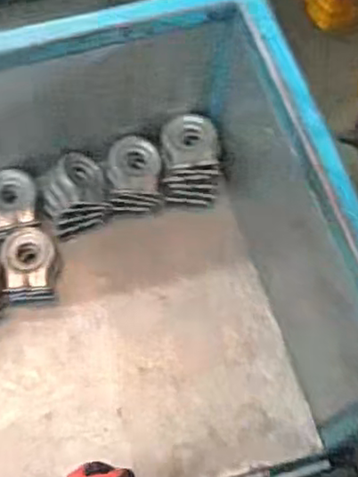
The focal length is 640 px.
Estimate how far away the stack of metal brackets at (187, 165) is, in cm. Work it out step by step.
Endpoints: (188, 113), (194, 206)
Actual span ≈ 17.3 cm
Apparent span = √((194 − 188)² + (206 − 113)²) = 93 px
Distance from the camera = focal length × actual span ÷ apparent span = 640 × 17.3 ÷ 93 = 119.1 cm
